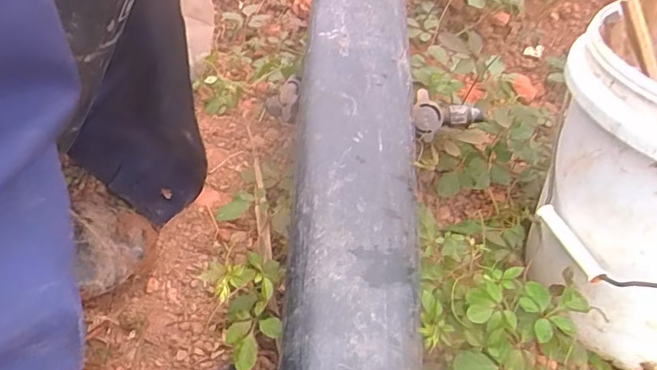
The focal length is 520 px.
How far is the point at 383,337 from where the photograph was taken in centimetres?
33.8

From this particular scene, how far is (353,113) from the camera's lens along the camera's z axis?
43.3 centimetres

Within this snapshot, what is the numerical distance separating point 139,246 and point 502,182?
15.56 inches

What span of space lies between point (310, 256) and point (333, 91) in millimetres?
152

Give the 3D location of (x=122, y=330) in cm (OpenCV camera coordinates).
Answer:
(-17.2, 12.1, 42.9)

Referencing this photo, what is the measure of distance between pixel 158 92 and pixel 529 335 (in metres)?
0.362

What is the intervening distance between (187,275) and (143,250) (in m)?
0.046

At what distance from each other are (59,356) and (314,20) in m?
0.358

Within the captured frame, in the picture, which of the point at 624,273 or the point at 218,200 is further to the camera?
the point at 218,200

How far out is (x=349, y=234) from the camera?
14.62 inches

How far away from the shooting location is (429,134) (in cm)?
47.4

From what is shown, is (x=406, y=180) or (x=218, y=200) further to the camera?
(x=218, y=200)

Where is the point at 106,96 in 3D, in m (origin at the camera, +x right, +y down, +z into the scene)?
(-0.230, -0.092, 0.534)

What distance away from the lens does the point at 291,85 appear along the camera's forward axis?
489 millimetres

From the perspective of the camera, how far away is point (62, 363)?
23.8 centimetres

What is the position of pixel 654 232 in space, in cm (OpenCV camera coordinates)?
(23.9, 3.5, 37.7)

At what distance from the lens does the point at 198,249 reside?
49.5 cm

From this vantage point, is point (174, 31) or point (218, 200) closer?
point (174, 31)

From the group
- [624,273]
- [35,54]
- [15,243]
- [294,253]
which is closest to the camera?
[35,54]

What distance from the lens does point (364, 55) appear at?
1.544 ft

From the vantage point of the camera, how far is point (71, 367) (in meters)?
0.239

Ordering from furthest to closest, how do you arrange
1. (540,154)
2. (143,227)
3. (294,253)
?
1. (540,154)
2. (143,227)
3. (294,253)

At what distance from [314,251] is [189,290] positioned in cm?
16.1
